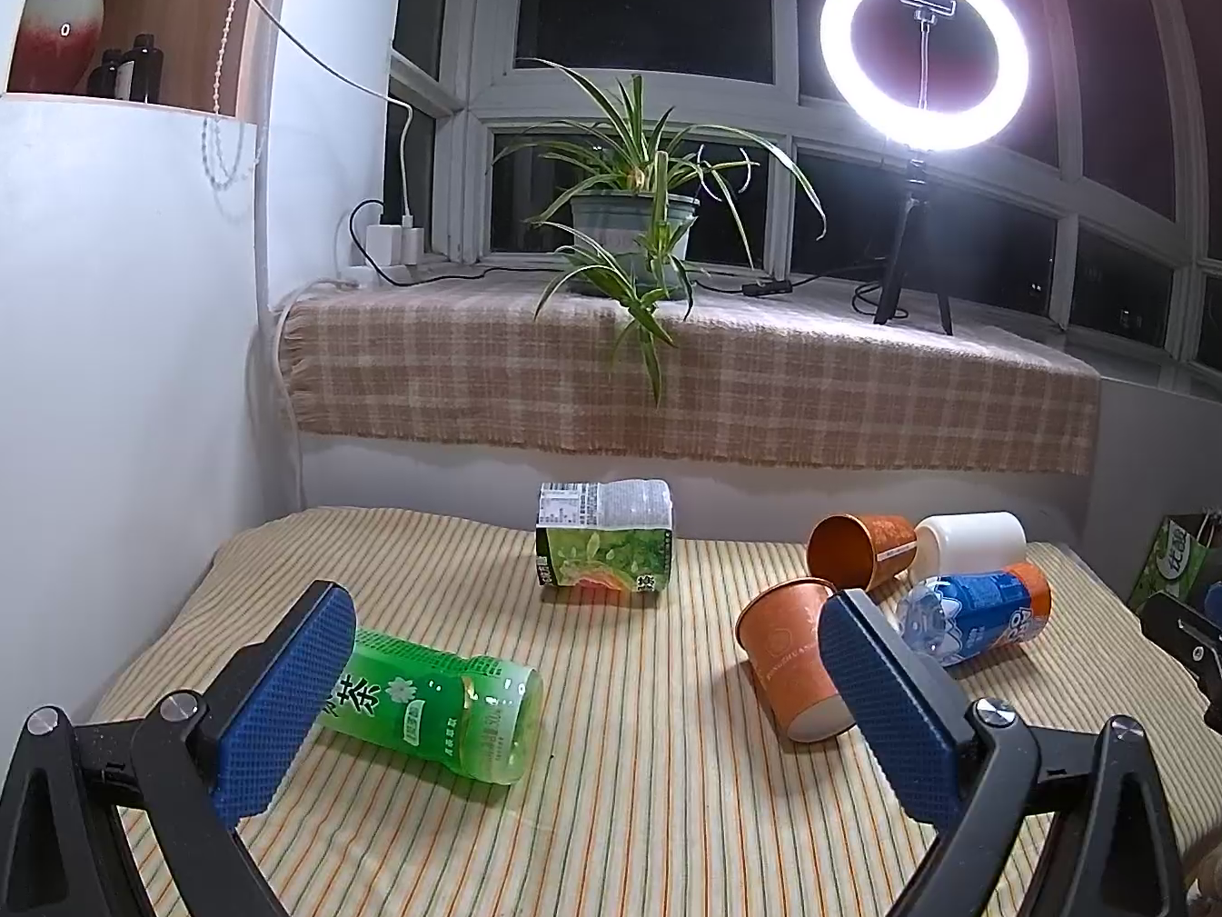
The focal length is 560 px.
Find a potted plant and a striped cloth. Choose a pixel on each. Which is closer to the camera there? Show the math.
Potted plant: pixel (632, 214), depth: about 56.7 cm
Striped cloth: pixel (794, 379), depth: about 48.9 cm
Compare the depths: 48.9 < 56.7
Closer: striped cloth
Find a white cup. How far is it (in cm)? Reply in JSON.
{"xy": [966, 543], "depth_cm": 37.2}
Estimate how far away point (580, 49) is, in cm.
106.4
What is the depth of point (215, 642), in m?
0.31
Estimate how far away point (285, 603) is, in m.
0.37
